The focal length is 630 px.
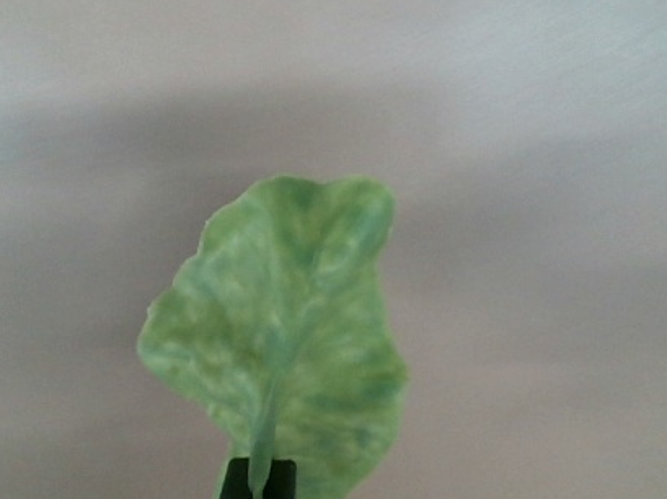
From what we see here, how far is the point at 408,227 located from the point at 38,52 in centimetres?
18.1

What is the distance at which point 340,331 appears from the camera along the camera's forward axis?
0.160m

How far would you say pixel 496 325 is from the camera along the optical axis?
28.9 cm

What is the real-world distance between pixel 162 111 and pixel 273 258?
0.149 meters

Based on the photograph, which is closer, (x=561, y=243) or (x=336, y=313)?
(x=336, y=313)

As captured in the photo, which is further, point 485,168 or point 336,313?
point 485,168

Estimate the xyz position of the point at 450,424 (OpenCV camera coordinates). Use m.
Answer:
(0.056, 0.084, 0.301)

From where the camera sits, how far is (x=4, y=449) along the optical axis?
1.060 ft

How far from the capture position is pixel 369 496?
0.314 meters

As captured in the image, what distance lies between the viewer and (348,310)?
0.526 ft

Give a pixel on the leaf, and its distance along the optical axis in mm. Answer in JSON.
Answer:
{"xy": [274, 338], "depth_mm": 156}

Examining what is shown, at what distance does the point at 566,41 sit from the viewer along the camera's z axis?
10.20 inches

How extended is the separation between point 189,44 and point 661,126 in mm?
200

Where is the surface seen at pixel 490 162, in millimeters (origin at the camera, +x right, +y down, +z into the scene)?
(66, -37, 273)

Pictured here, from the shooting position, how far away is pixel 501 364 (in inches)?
11.53

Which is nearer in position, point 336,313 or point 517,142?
point 336,313

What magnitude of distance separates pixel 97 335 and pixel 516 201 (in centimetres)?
20.6

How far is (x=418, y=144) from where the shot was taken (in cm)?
27.2
